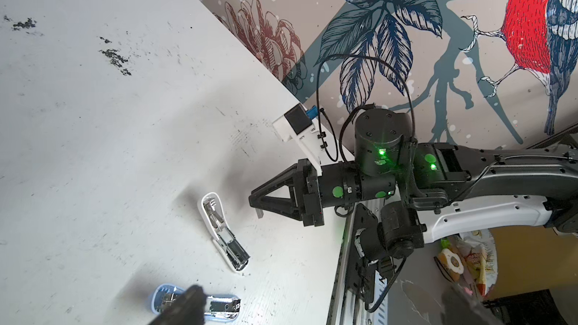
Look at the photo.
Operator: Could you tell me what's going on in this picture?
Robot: A black robot arm with a gripper reaches over a pale tabletop holding a couple of small elongated objects, with a patterned wall behind it.
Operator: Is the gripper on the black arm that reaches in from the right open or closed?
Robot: Its fingertips look closed or nearly closed.
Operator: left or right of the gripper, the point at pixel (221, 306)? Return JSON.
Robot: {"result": "left"}
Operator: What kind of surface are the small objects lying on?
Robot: They are lying on a white tabletop with some dark scuffs.
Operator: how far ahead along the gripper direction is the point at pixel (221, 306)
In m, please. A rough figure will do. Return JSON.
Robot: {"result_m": 0.13}
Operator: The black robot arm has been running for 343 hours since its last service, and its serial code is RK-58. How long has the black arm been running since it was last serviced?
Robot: 343 hours
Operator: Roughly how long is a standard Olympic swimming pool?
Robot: An Olympic swimming pool is 50 metres long.
